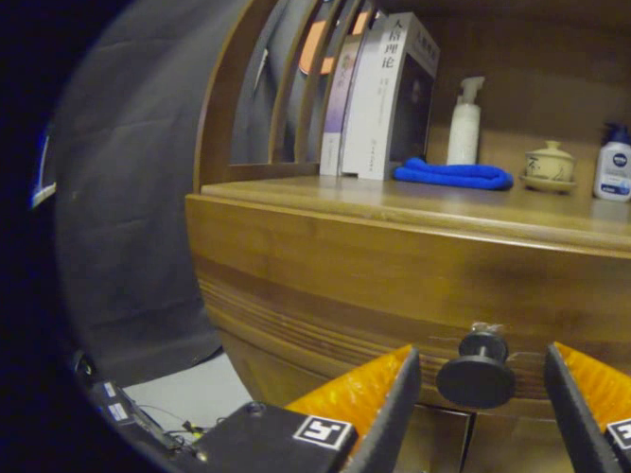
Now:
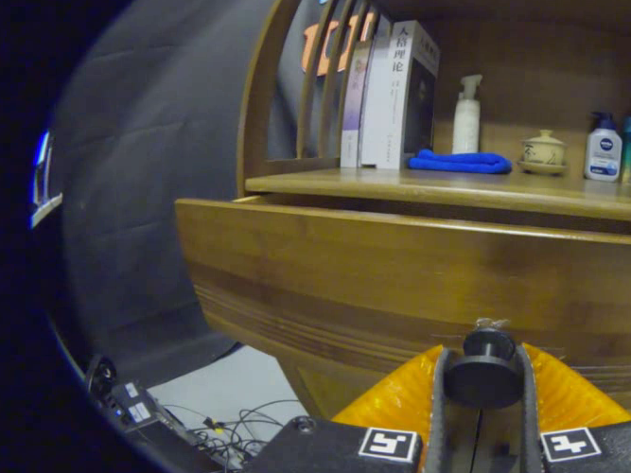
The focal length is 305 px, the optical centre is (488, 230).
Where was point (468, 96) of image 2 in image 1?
[468, 100]
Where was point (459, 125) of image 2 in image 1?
[456, 132]
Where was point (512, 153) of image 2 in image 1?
[513, 167]
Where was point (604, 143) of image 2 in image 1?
[618, 158]
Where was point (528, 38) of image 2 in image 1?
[537, 40]
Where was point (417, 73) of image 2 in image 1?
[411, 71]
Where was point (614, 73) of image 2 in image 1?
[630, 81]
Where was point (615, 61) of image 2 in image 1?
out of view
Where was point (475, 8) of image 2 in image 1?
[481, 5]
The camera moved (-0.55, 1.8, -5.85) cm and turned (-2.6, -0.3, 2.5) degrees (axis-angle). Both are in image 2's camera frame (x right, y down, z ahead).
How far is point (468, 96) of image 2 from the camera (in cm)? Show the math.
Match in image 1: (468, 100)
Lens distortion: too large to triangulate
Estimated depth ≈ 47.7 cm
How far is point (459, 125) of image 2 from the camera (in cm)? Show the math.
Match in image 1: (456, 132)
Lens distortion: too large to triangulate
Estimated depth ≈ 48.0 cm
